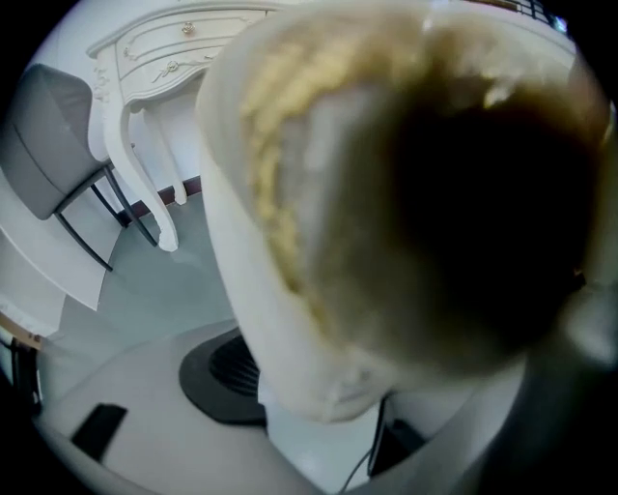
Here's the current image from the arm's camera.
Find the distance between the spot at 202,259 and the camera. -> 45.5 cm, roughly.
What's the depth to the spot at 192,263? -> 44.1 cm or so.
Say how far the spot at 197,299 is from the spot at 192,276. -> They're about 8.6 cm apart.
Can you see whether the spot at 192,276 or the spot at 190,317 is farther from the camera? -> Probably the spot at 192,276.
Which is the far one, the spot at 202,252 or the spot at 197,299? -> The spot at 202,252 is deeper.
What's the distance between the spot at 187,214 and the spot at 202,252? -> I'd say 29.7 cm.
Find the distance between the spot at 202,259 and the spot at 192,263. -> Looks like 4.0 cm.
